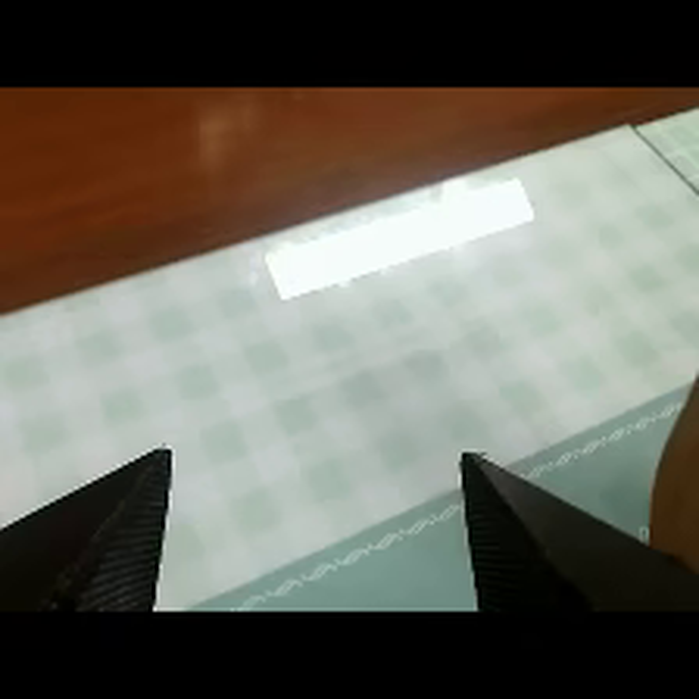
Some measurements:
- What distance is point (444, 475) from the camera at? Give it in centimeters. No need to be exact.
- 74 cm
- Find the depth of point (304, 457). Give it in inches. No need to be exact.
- 29 in
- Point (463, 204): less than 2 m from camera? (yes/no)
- Yes
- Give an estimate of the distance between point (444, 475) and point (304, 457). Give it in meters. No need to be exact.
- 0.14 m
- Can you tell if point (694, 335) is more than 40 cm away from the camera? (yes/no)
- Yes
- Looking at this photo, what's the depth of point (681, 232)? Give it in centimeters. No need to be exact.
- 95 cm
